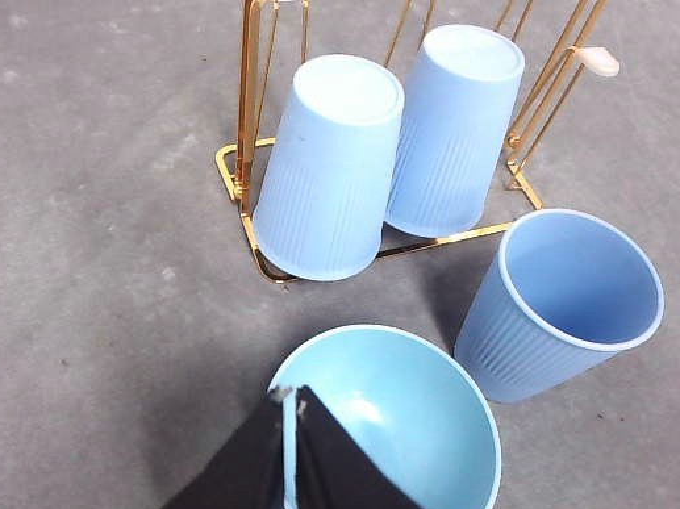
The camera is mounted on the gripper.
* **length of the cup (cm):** 11.6
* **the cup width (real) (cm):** 8.3
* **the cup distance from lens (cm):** 31.4
